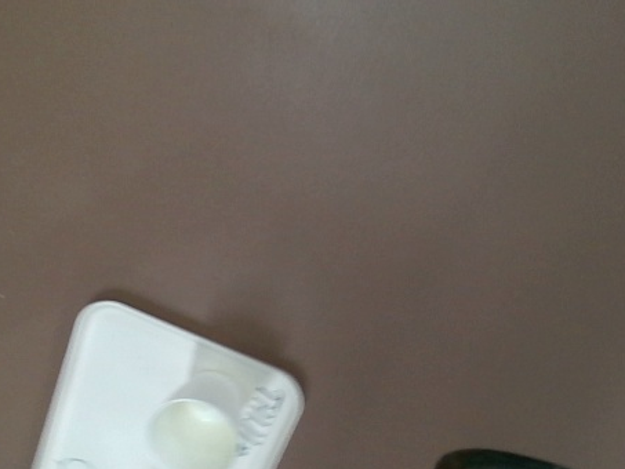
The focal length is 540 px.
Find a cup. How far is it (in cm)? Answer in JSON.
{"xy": [192, 436], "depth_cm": 46.8}
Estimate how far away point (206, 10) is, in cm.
41.1
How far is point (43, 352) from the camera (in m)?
0.524
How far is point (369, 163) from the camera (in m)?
0.427
